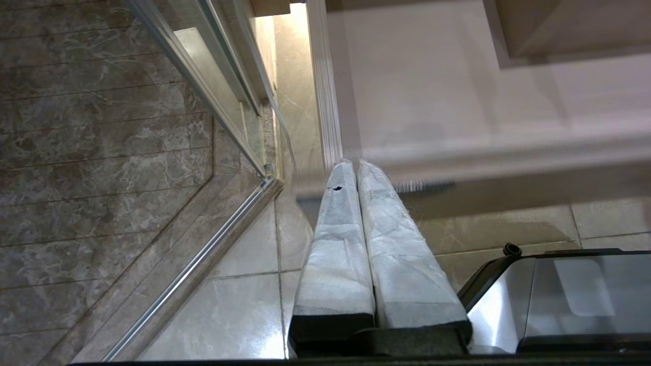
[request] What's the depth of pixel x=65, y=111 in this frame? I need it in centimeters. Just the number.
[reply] 68.0
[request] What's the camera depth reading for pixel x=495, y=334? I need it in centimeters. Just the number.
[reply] 36.9
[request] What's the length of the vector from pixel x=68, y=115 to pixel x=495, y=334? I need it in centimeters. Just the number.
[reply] 84.5
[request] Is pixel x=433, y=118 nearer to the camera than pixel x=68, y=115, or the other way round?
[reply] pixel x=433, y=118
